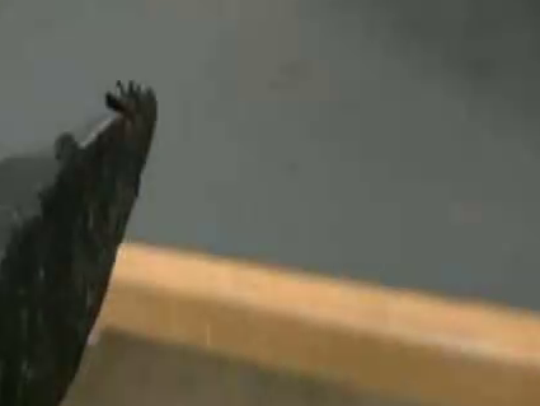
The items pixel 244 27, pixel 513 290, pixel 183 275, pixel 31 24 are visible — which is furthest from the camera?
pixel 31 24

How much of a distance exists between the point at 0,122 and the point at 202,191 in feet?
0.469

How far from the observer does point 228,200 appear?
0.264 m

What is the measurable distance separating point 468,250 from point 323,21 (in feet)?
0.601

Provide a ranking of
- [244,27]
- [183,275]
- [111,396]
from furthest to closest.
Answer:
[111,396]
[244,27]
[183,275]

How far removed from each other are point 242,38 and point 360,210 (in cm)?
15.7

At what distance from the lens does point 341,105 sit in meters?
0.300

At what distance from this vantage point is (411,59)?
31.7 cm

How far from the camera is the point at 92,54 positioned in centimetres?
39.3

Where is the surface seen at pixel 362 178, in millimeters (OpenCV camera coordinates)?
(39, -8, 257)

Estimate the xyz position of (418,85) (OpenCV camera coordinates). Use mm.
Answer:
(74, -43, 297)

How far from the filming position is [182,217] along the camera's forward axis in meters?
0.264

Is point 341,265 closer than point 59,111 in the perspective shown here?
Yes

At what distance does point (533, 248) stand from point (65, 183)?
169mm

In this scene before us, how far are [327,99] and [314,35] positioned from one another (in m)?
0.064

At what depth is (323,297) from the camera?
0.720ft

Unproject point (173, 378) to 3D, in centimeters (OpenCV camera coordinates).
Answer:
(-18.8, 26.0, 132.2)

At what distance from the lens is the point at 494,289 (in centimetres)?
20.3

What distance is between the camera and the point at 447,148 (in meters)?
0.259

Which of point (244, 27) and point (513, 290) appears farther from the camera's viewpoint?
point (244, 27)

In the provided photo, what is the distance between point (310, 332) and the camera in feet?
0.718

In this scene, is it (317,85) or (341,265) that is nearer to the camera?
(341,265)
